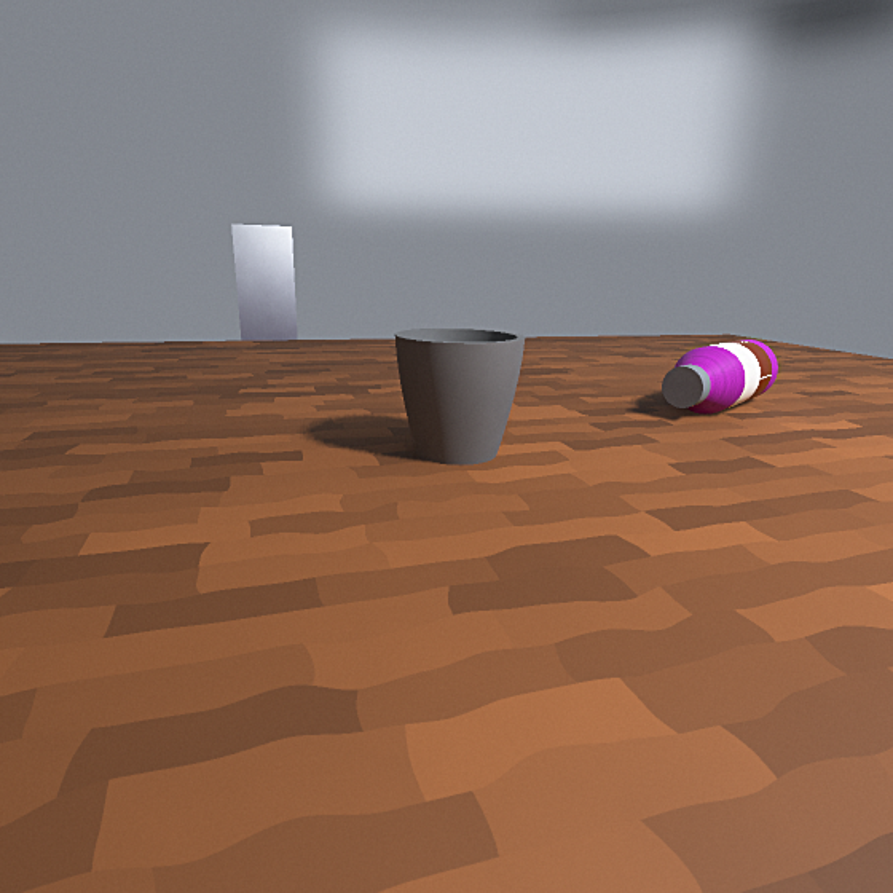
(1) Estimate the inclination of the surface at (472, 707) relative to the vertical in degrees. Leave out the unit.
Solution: 90
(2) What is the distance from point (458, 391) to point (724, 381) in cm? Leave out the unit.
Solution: 23
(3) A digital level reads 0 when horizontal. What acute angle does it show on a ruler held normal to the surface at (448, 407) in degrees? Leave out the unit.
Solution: 11
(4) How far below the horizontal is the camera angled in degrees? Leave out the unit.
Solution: 18
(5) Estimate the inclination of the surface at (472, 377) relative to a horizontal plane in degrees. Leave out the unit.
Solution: 83
